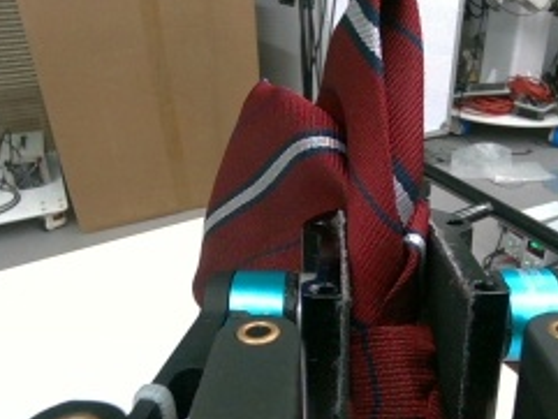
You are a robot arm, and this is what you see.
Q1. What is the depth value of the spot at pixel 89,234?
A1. 188.8 centimeters

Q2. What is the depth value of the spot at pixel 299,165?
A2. 10.2 centimeters

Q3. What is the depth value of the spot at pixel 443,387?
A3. 8.1 centimeters

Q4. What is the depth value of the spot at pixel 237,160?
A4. 12.7 centimeters

